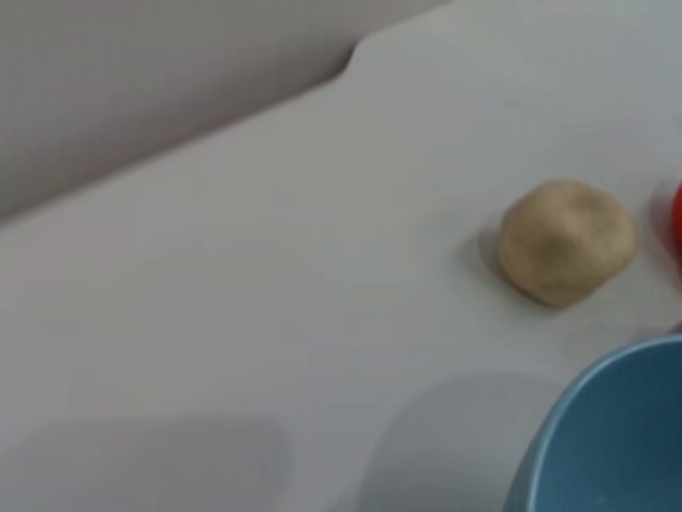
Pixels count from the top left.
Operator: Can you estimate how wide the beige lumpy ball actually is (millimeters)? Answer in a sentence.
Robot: The width of the beige lumpy ball is 62 mm.
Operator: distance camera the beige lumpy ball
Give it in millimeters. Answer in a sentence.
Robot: From the lens, the beige lumpy ball is about 296 mm away.
